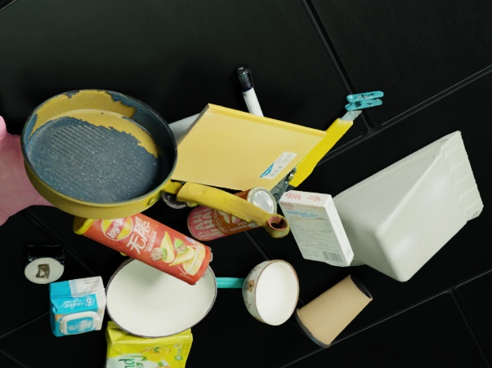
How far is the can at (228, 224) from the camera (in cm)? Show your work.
Opposite edges: (188, 230), (276, 200)
Physical size parallel to the image plane ≈ 13.9 cm
Size in pixels = √((276 − 188)² + (230 − 200)²) = 93 px
Focal length ≈ 750 px
Distance from the camera = focal length × physical size / size in pixels = 750 × 13.9 / 93 = 112.1 cm
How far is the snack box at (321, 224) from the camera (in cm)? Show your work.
Opposite edges: (301, 191), (331, 265)
Physical size parallel to the image plane ≈ 13.0 cm
Size in pixels = √((331 − 301)² + (265 − 191)²) = 80 px
Distance from the camera = focal length × physical size / size in pixels = 750 × 13.0 / 80 = 121.9 cm
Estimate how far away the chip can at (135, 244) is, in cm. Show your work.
Opposite edges: (76, 217), (204, 274)
Physical size parallel to the image plane ≈ 21.6 cm
Size in pixels = √((204 − 76)² + (274 − 217)²) = 140 px
Distance from the camera = focal length × physical size / size in pixels = 750 × 21.6 / 140 = 115.7 cm
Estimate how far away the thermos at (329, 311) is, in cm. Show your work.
Opposite edges: (357, 281), (306, 334)
Physical size parallel to the image plane ≈ 13.8 cm
Size in pixels = √((357 − 306)² + (334 − 281)²) = 74 px
Distance from the camera = focal length × physical size / size in pixels = 750 × 13.8 / 74 = 139.9 cm
